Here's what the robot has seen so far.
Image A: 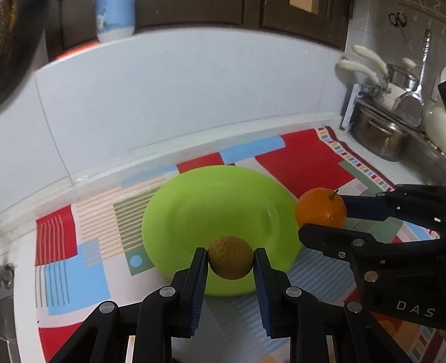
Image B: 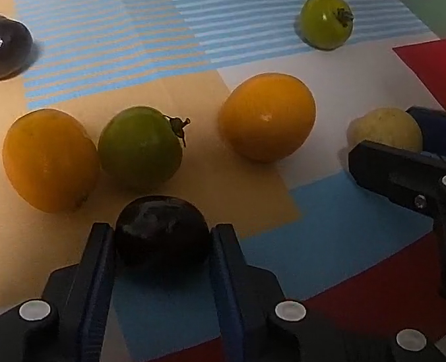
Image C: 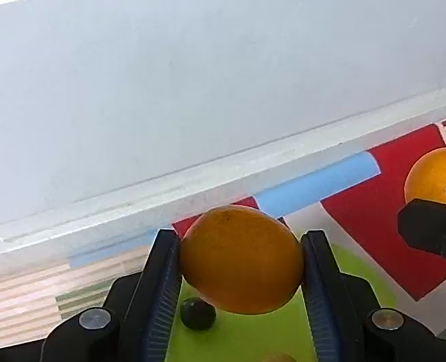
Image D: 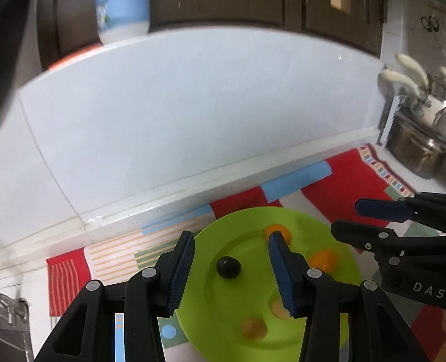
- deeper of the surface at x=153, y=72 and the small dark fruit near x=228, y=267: small dark fruit near x=228, y=267
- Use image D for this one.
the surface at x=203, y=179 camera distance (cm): 27.5
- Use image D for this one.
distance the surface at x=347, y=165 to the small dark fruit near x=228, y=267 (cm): 32.4
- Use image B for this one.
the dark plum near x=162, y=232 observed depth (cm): 10.7
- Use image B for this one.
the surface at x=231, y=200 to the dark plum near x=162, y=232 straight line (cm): 4.2
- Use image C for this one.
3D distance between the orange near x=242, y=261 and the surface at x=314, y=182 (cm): 34.3
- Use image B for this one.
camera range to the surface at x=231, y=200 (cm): 14.4
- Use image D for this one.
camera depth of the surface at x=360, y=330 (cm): 4.2
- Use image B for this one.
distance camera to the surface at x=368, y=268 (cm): 13.8
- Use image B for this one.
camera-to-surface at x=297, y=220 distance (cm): 14.4
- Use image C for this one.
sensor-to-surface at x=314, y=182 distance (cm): 43.5
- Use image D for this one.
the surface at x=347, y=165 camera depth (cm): 35.2
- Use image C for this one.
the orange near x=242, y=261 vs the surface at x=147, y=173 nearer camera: orange near x=242, y=261
